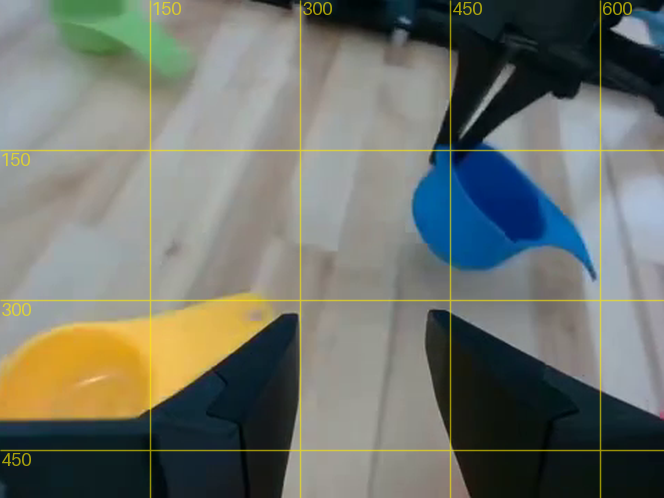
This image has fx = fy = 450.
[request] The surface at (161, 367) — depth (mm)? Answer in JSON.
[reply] {"estimate_mm": 202}
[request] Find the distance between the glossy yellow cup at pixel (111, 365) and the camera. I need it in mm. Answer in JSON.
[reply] {"estimate_mm": 222}
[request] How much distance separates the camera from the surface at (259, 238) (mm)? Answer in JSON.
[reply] {"estimate_mm": 312}
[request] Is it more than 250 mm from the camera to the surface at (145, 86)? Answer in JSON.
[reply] {"estimate": true}
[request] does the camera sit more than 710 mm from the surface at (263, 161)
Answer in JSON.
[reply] {"estimate": false}
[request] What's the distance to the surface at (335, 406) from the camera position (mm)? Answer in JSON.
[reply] {"estimate_mm": 249}
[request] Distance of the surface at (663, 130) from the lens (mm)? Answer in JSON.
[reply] {"estimate_mm": 502}
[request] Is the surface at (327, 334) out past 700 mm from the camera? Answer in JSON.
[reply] {"estimate": false}
